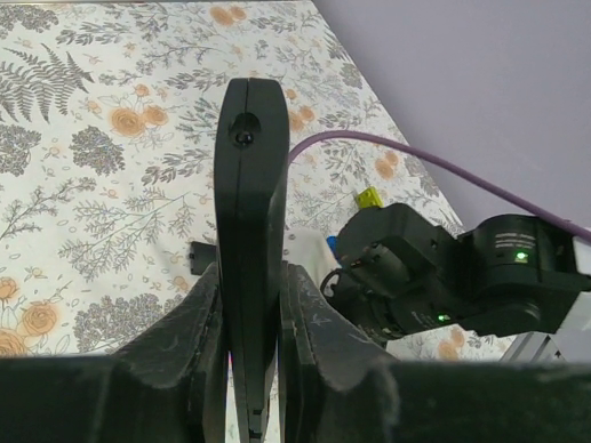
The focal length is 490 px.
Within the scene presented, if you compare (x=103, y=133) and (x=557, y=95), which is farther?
(x=557, y=95)

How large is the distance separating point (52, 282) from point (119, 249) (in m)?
0.07

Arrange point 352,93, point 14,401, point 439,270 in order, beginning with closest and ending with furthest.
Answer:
point 14,401 < point 439,270 < point 352,93

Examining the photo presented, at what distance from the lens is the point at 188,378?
6.6 cm

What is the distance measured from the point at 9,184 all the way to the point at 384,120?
631 mm

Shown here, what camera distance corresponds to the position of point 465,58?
2.685 ft

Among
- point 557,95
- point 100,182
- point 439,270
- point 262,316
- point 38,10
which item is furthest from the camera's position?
point 557,95

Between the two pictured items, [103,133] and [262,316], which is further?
[103,133]

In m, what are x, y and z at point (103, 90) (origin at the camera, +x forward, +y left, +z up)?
(0.564, 0.227, 0.155)

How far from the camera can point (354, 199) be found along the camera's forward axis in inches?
29.16

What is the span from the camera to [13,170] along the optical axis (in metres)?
0.46

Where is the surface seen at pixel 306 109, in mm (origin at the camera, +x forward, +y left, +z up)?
(775, -17, 178)

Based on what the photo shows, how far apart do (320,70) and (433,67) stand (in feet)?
0.64

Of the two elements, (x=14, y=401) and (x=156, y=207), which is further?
(x=156, y=207)

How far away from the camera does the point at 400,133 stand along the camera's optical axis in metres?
0.90

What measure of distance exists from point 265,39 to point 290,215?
327 mm

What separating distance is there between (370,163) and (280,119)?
28.68 inches

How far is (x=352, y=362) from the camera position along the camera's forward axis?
7.6 centimetres

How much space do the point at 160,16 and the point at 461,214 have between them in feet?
1.97

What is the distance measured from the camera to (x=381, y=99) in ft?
3.06

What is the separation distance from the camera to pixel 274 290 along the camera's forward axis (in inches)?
4.31

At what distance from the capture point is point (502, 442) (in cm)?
3.1

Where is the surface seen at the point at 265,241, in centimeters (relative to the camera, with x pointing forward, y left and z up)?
(9.2, 0.6, -0.4)
